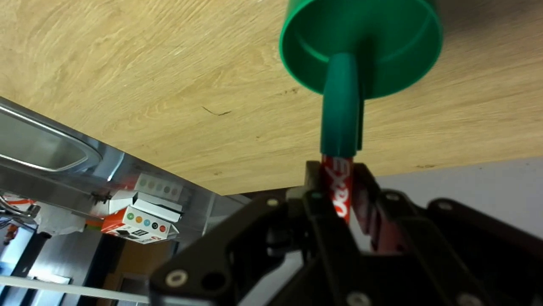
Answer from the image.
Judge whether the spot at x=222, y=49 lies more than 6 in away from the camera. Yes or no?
yes
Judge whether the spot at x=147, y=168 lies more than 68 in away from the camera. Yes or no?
no
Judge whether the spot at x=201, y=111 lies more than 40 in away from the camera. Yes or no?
no
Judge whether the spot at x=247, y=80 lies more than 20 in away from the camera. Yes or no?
no
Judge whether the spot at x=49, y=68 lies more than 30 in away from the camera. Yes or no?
no
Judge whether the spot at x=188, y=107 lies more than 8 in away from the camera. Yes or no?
yes
